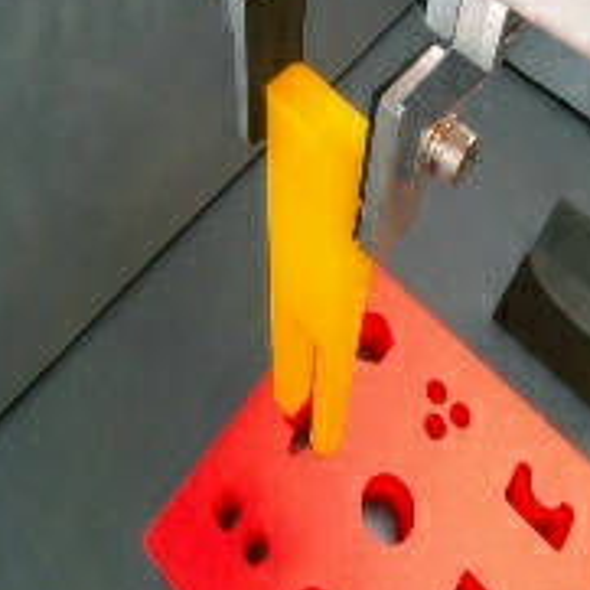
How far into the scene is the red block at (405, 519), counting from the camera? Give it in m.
Roughly 0.356 m.

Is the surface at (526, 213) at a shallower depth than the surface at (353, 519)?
no

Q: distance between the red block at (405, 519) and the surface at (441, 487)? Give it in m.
Estimated: 0.032 m.

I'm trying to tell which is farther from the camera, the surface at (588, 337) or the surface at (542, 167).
It would be the surface at (542, 167).

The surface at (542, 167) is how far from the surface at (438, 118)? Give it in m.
approx 0.475 m

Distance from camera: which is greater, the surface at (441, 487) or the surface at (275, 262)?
The surface at (441, 487) is more distant.

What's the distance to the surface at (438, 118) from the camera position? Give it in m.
Roughly 0.113 m from the viewpoint.

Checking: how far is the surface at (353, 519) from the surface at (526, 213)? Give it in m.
The distance is about 0.305 m.

